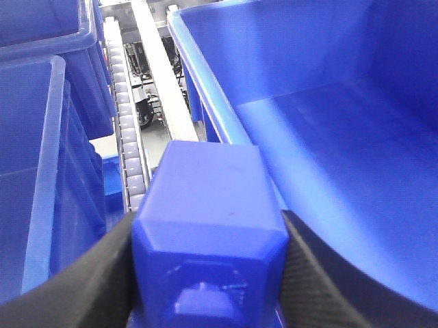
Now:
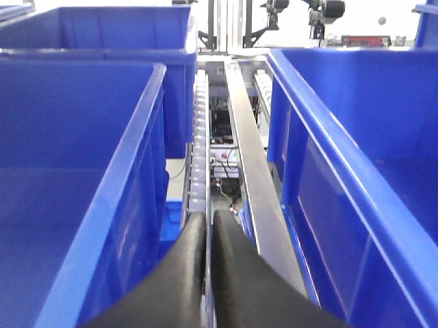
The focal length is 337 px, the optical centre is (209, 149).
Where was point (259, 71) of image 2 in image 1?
[170, 7]
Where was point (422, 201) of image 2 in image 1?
[330, 130]
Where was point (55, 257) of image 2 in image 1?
[13, 272]
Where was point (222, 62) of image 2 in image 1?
[129, 3]
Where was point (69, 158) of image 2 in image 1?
out of view
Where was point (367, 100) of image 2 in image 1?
[272, 45]
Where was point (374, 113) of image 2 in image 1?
[281, 54]
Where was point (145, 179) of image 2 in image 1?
[76, 188]
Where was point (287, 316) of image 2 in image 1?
on the gripper
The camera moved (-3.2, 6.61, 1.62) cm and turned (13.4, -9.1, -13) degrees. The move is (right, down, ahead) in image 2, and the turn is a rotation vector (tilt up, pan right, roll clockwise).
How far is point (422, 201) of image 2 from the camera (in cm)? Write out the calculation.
Match in image 1: (330, 130)
Lens distortion: small
Without the rotation = (330, 130) rotated by (-13.4, 9.1, 13) degrees = (390, 248)
Disparity in y = 248 − 201 = 47 px
Pixels from centre = 248 − 149 = 99 px
Depth = (focal length × move down − pixels from centre × move ahead) ÷ disparity = (337 × 6.61 − 99 × 1.62) ÷ 47 = (2227.57 − 160.38) ÷ 47 = 2067.19 ÷ 47 = 44.0 cm
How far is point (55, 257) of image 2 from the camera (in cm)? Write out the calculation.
Match in image 1: (13, 272)
Lens distortion: small
Without the rotation = (13, 272) rotated by (-13.4, 9.1, 13) degrees = (32, 311)
Disparity in y = 311 − 257 = 54 px
Pixels from centre = 311 − 149 = 162 px
Depth = (focal length × move down − pixels from centre × move ahead) ÷ disparity = (337 × 6.61 − 162 × 1.62) ÷ 54 = (2227.57 − 262.44) ÷ 54 = 1965.13 ÷ 54 = 36.4 cm
